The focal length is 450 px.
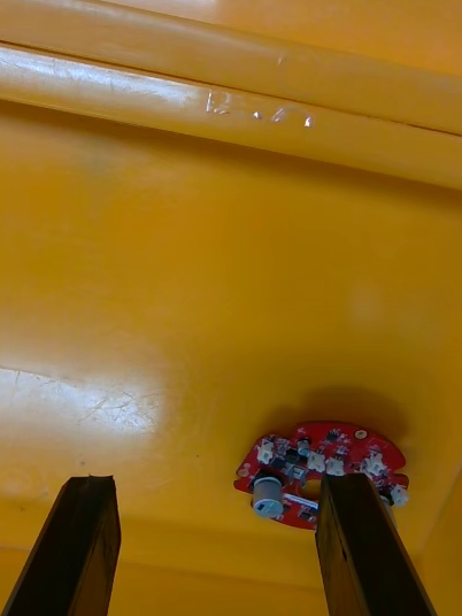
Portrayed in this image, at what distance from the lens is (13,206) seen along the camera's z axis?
20.1cm

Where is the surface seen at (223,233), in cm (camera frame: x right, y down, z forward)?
(-0.4, -3.5, 20.8)

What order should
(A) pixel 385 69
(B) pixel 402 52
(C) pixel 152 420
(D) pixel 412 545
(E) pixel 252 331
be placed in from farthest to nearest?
1. (D) pixel 412 545
2. (C) pixel 152 420
3. (E) pixel 252 331
4. (B) pixel 402 52
5. (A) pixel 385 69

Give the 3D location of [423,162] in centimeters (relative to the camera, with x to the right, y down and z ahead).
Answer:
(5.9, -4.4, 13.6)

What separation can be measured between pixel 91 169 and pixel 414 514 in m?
0.267

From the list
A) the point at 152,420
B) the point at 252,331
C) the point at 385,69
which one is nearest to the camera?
the point at 385,69

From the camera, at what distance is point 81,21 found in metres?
0.120

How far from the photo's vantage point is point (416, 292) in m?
0.221

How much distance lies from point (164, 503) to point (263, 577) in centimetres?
8.8

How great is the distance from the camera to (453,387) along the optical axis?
24.5 centimetres

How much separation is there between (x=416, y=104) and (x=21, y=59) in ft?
0.381

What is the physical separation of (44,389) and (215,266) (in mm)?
116

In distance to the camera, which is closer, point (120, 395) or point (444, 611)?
point (120, 395)

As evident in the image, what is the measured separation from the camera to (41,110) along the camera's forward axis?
18.4cm

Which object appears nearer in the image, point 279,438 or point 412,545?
point 279,438

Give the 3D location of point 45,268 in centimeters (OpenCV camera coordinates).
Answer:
(-8.9, -1.9, 21.4)

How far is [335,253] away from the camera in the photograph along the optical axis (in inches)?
8.38

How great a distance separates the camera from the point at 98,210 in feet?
0.666

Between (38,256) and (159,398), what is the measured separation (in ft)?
0.315

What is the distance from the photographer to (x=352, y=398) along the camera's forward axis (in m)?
0.246

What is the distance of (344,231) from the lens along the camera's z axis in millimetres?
208

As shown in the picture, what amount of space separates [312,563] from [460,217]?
23.0 centimetres

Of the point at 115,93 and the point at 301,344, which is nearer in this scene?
the point at 115,93
